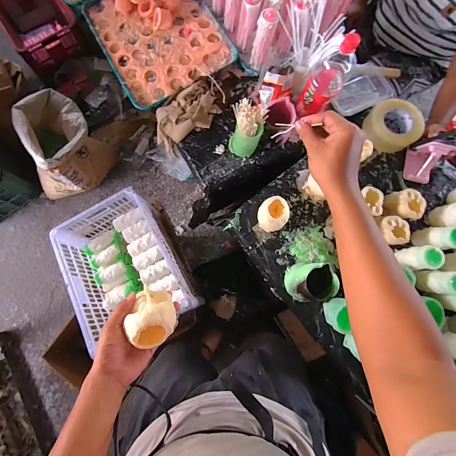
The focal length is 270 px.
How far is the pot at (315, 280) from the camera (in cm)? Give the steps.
Endpoints: (283, 282), (339, 282)
Real span ~ 13.0 cm
Span in the image = 339 - 283 = 56 px
Depth = focal length * real span / span in the image = 270 * 13.0 / 56 = 62.7 cm
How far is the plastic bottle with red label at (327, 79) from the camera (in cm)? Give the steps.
Endpoints: (360, 37), (298, 117)
Real span ~ 23.7 cm
Span in the image = sqrt((360 - 298)**2 + (117 - 37)**2) = 101 px
Depth = focal length * real span / span in the image = 270 * 23.7 / 101 = 63.4 cm
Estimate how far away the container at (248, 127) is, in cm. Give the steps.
Endpoints: (249, 99), (236, 155)
Real span ~ 14.9 cm
Span in the image = sqrt((249 - 236)**2 + (155 - 99)**2) = 57 px
Depth = focal length * real span / span in the image = 270 * 14.9 / 57 = 70.6 cm
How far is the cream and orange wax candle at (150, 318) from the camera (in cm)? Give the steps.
Endpoints: (146, 287), (146, 349)
Real span ~ 10.0 cm
Span in the image = 349 - 287 = 62 px
Depth = focal length * real span / span in the image = 270 * 10.0 / 62 = 43.5 cm
